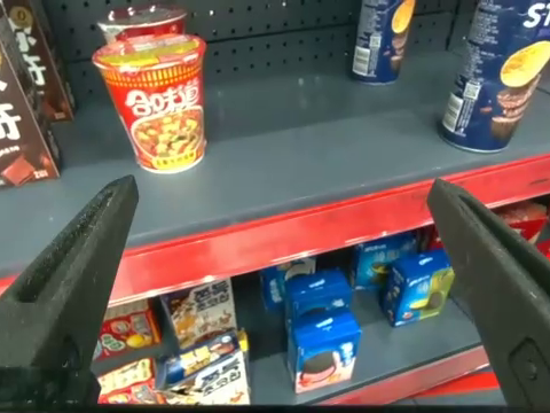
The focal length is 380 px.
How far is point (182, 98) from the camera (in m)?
0.31
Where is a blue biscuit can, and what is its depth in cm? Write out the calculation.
Location: (376, 73)
Edges: (356, 36), (405, 44)
Size in pixels = √((405 - 356)² + (44 - 36)²) = 50 px
True size ≈ 6.3 cm
Distance = focal length × true size / size in pixels = 380 × 6.3 / 50 = 47.9 cm
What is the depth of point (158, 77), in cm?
29.1
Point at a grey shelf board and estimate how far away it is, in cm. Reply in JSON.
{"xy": [323, 139], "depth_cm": 40.1}
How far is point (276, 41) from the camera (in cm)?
52.3
